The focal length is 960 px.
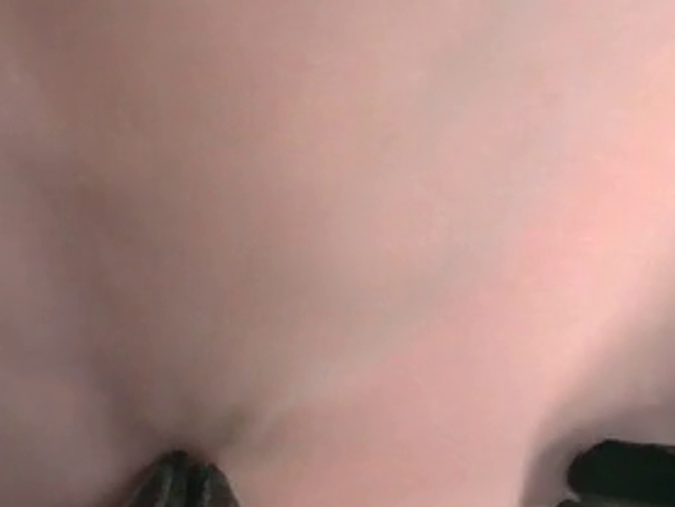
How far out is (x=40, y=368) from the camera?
12.3cm

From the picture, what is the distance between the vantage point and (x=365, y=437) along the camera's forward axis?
0.170 meters

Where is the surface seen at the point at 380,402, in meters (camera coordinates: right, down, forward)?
(0.007, 0.026, 0.169)

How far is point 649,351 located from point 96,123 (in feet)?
0.473

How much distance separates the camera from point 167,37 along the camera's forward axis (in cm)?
11.7

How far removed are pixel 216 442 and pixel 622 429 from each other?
111mm

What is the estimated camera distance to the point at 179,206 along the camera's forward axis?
128 mm

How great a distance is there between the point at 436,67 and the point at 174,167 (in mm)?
44

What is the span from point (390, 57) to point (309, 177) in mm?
20

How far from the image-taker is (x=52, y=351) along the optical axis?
0.123 meters

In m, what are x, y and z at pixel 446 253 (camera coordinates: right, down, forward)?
(0.018, 0.000, 0.163)

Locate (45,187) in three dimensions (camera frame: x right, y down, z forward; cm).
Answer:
(-3.5, -0.8, 11.4)

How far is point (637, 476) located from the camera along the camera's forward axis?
0.648 feet

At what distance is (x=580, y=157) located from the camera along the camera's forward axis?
17.5cm

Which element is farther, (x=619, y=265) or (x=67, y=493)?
(x=619, y=265)

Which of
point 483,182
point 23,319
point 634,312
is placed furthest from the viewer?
point 634,312

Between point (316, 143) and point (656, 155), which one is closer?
point (316, 143)

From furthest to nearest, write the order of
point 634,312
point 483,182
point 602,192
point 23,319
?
1. point 634,312
2. point 602,192
3. point 483,182
4. point 23,319

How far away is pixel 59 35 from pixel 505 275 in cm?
9.6

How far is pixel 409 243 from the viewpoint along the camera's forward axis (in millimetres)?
156

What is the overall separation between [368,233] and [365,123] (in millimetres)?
17

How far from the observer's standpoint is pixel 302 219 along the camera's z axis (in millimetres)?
141
